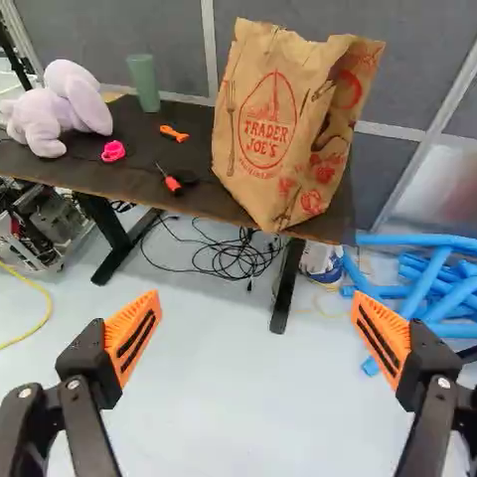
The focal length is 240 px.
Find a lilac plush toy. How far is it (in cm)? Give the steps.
Position in the image: (70, 103)
Edge pixels: (7, 129), (97, 91)
Apparent size = sqrt((97 - 7)**2 + (129 - 91)**2) = 98 px
Actual size ~ 29.6 cm
Depth = focal length * actual size / apparent size = 240 * 29.6 / 98 = 72.5 cm
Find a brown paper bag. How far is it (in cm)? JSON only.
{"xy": [292, 94], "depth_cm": 42.9}
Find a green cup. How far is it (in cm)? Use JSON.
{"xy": [140, 64], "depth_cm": 81.6}
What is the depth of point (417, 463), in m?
0.077
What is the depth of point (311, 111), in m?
0.360
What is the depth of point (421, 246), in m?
1.214
